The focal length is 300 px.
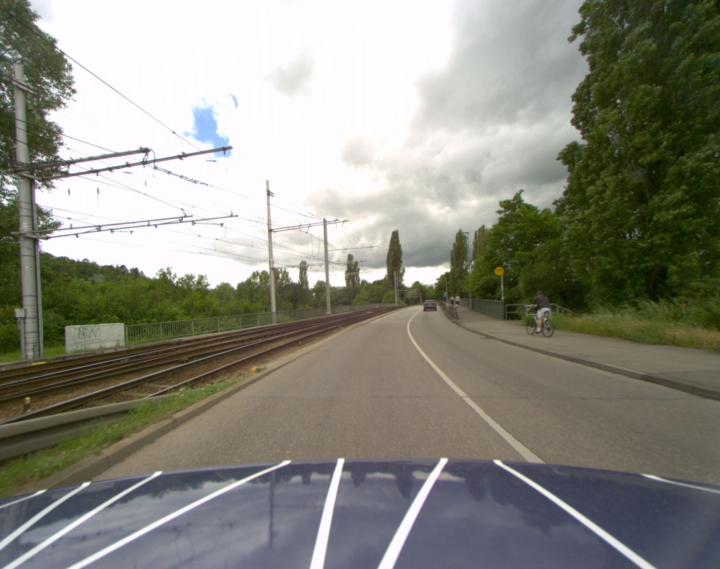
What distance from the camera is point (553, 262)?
831 inches

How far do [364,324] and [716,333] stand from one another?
15517 mm

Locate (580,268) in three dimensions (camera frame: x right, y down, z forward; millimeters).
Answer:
(10869, -707, 16009)

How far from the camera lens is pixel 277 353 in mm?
11324

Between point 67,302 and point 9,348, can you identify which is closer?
point 9,348

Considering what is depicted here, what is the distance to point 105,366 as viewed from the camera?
950cm

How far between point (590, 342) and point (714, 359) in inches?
126

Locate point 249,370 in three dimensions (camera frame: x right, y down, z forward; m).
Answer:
(-3.36, 2.59, 8.79)

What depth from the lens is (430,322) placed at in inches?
896

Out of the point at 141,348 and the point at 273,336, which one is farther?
the point at 273,336

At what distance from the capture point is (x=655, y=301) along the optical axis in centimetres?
1370

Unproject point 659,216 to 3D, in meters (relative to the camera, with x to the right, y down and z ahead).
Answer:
(10.93, -2.43, 12.15)

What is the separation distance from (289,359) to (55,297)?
19472 mm

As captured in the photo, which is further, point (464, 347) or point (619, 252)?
point (619, 252)

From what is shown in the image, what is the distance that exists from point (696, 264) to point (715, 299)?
1.56 meters

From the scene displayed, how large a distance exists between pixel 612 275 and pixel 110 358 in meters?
22.2

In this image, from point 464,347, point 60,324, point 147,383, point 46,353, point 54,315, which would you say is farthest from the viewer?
point 54,315

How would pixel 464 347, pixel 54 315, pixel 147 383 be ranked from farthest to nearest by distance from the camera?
pixel 54 315
pixel 464 347
pixel 147 383

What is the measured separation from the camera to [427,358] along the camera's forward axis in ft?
29.6

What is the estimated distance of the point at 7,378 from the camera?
881 centimetres

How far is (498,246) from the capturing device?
30204mm

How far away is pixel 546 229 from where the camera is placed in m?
25.6

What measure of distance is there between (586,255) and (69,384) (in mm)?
21201
